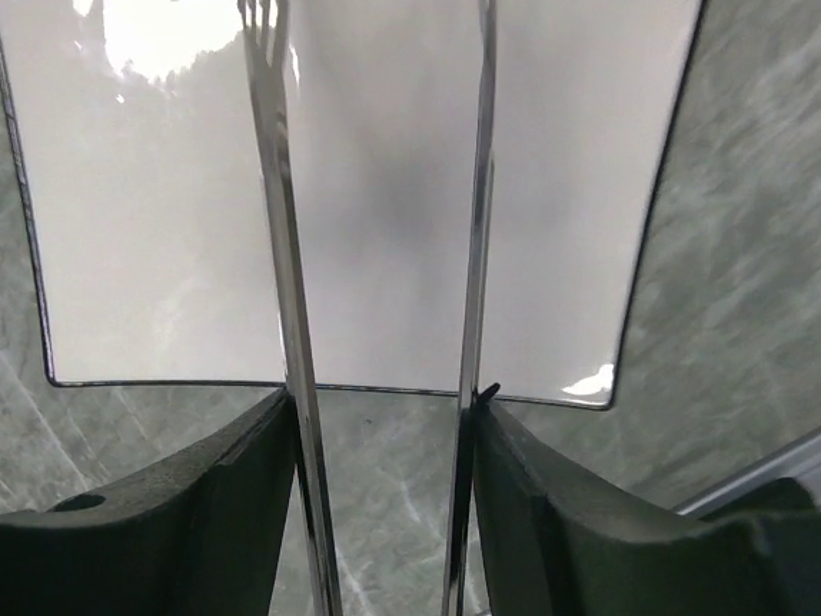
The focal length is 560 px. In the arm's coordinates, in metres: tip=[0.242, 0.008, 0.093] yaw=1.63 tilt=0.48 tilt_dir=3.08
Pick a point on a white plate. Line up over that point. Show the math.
White plate: at (128, 85)
Going straight down, the gripper lands at: (382, 313)
Gap right in the image ≈ -0.079 m
Gap up in the image ≈ 0.079 m
Image right, in the arm's axes = (cos(yaw), sin(yaw)) = (cos(1.63), sin(1.63)) = (-0.059, 0.998)
Image up, in the arm's axes = (-sin(yaw), cos(yaw)) = (-0.998, -0.059)
Move = gap right × image right + gap up × image up = -0.079 × (-0.059, 0.998) + 0.079 × (-0.998, -0.059) = (-0.074, -0.084) m
Goal = tip + move = (0.242, 0.008) + (-0.074, -0.084) = (0.168, -0.076) m
Distance to move = √((-0.074)² + (-0.084)²) = 0.112 m
Already lined up (within 0.02 m)? 0.112 ≥ 0.02, so no
